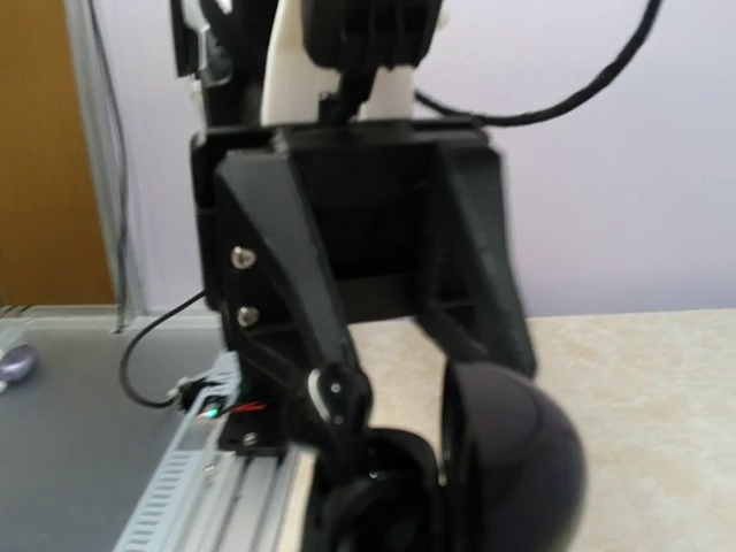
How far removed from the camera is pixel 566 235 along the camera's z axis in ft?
2.498

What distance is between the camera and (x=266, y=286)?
17.7 centimetres

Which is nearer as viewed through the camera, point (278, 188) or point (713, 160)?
point (278, 188)

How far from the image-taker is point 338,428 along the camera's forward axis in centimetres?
11.9

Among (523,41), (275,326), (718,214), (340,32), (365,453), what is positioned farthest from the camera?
(718,214)

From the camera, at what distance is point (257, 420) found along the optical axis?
1.849 ft

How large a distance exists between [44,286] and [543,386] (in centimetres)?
87.8

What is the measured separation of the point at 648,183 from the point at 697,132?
0.309 ft

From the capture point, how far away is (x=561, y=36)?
26.06 inches

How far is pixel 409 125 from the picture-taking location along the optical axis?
0.190 metres

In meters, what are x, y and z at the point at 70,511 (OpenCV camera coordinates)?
(-0.255, 0.206, 0.462)

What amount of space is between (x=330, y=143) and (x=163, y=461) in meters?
0.451

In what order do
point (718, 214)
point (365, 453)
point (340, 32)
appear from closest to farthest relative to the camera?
1. point (365, 453)
2. point (340, 32)
3. point (718, 214)

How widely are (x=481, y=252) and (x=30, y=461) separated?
555 mm

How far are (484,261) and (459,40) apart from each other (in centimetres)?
60.2

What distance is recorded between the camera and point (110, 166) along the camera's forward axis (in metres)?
0.746

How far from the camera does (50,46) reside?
82.4 cm

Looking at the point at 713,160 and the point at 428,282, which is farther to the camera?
the point at 713,160

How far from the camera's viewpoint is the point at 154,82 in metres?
0.719

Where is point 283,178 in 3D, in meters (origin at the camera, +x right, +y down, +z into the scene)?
(-0.021, -0.026, 0.155)

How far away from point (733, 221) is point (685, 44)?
25.6 centimetres

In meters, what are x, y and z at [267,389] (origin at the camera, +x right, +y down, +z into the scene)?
(-0.097, 0.116, 0.594)

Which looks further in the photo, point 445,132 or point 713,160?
point 713,160
